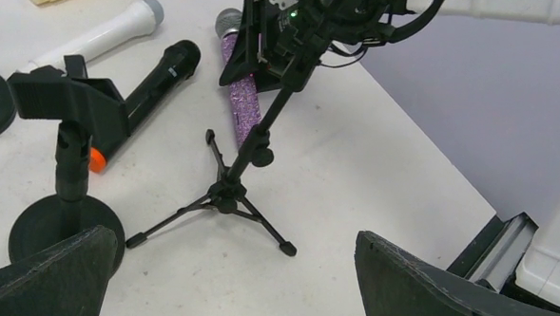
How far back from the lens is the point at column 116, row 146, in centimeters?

About 46.7 centimeters from the camera.

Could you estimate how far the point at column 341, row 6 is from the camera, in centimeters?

Looks like 25.8 centimeters.

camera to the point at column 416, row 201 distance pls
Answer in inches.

Looks like 26.4 inches.

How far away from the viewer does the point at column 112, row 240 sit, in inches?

Its depth is about 5.7 inches.

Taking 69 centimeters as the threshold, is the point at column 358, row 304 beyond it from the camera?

Nope

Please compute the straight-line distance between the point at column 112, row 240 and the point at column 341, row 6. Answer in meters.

Approximately 0.193 meters.

